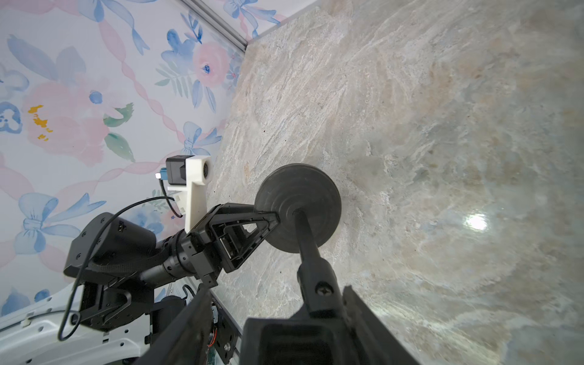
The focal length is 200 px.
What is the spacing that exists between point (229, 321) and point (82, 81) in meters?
0.651

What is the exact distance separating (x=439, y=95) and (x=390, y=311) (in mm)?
269

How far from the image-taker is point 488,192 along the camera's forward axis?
21.8 centimetres

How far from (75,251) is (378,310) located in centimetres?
36.2

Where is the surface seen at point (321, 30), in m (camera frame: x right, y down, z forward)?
(0.094, -0.319, 0.459)

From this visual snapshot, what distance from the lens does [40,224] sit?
501 millimetres

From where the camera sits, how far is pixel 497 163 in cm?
21.8

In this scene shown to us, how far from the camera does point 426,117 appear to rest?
274mm

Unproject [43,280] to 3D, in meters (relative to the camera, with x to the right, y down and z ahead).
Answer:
(-0.604, 0.235, 0.522)

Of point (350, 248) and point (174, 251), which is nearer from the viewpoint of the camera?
point (174, 251)

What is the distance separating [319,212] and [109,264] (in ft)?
0.781

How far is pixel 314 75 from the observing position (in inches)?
17.53

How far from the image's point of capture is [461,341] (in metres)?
0.208

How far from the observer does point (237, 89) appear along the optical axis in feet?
2.276

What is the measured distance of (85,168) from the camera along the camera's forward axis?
1.772 ft

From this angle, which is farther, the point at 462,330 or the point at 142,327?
the point at 142,327

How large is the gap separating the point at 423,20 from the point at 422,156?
0.650ft

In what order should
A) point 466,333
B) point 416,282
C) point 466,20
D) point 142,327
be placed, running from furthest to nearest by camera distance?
point 142,327
point 466,20
point 416,282
point 466,333

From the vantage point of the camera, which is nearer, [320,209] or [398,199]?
[320,209]

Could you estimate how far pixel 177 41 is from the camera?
63.5 cm

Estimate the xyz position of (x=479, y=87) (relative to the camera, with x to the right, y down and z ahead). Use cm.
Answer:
(23.7, -10.5, 24.2)

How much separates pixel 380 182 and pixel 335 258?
13.1cm

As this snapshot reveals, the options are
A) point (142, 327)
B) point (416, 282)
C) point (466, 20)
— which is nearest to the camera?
point (416, 282)
